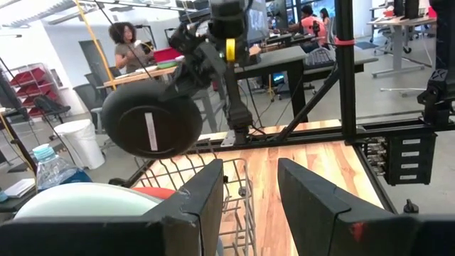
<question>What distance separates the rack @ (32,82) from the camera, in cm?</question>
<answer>I'd say 420.5 cm.</answer>
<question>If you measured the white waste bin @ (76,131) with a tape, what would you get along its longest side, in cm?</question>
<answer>59.6 cm or so.</answer>
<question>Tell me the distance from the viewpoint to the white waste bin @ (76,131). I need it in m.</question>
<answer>I'd say 2.451 m.</answer>
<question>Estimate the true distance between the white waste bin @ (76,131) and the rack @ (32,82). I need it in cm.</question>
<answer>Looks like 280.1 cm.</answer>
